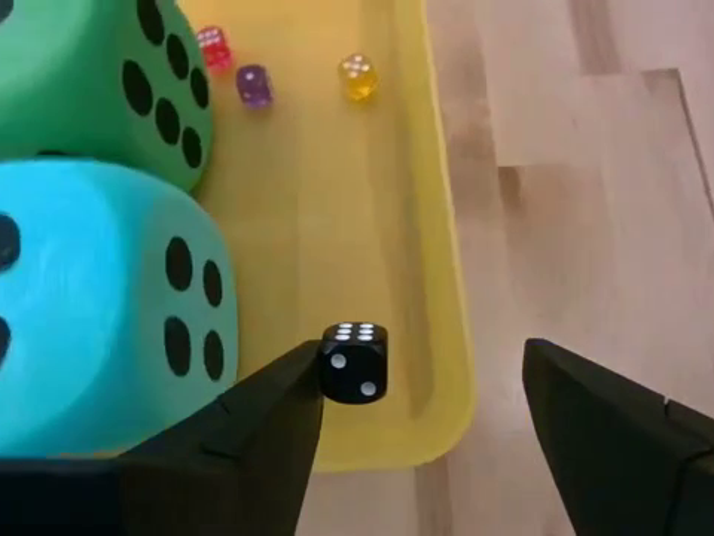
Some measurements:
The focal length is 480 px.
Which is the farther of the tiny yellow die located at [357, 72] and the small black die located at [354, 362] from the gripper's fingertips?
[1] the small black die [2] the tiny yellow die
2
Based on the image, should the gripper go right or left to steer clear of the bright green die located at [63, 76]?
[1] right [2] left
1
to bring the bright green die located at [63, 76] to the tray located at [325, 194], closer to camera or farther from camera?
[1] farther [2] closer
1
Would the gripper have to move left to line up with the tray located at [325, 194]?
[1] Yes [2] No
1
